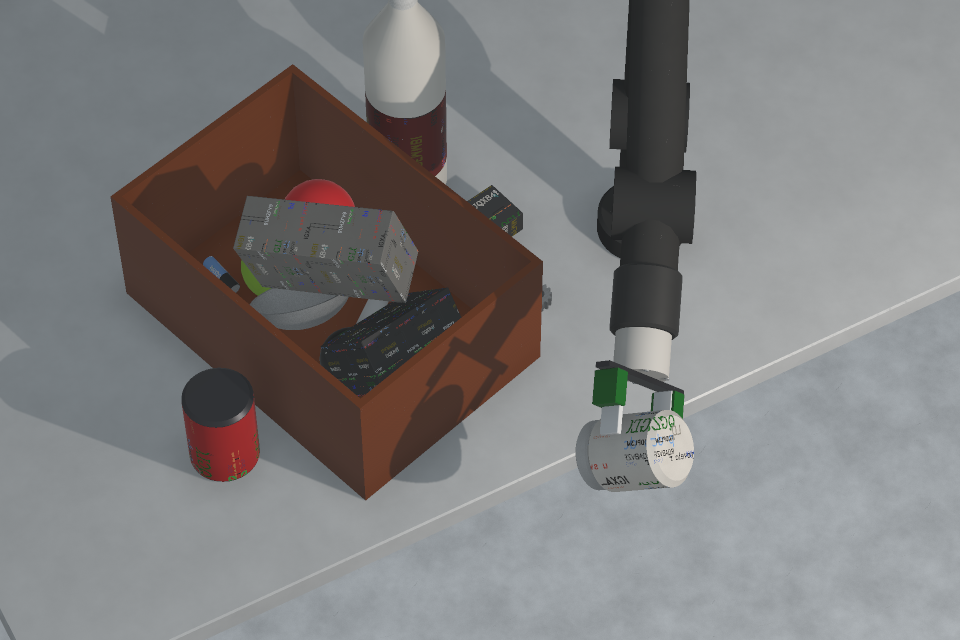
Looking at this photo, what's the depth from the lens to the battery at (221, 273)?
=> around 3.13 m
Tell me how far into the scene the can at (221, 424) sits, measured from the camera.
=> around 2.91 m
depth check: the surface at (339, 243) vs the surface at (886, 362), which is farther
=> the surface at (886, 362)
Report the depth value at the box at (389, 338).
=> around 2.94 m
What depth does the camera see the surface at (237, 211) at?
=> around 3.19 m
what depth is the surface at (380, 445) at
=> around 2.93 m
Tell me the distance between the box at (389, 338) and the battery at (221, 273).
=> around 0.28 m
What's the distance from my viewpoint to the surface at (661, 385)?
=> around 2.84 m
